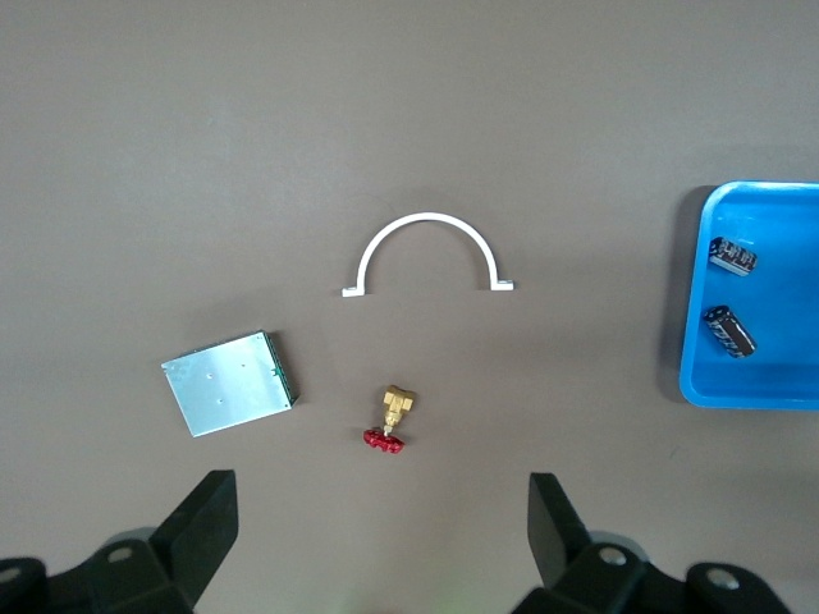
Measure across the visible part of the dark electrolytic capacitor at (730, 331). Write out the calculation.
Physical size ≈ 6.7 cm
Opposite edges: (712, 308), (748, 355)
Apparent size = √((748 − 712)² + (355 − 308)²) = 59 px
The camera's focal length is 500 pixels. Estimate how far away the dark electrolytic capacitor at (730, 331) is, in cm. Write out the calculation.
Depth = focal length × physical size ÷ apparent size = 500 × 6.7 ÷ 59 = 56.8 cm
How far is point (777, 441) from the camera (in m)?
0.63
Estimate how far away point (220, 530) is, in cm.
14.0
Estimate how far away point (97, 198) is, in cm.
58.4
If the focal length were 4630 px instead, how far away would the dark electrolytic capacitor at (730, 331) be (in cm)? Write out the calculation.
Depth = focal length × physical size ÷ apparent size = 4630 × 6.7 ÷ 59 = 525.8 cm
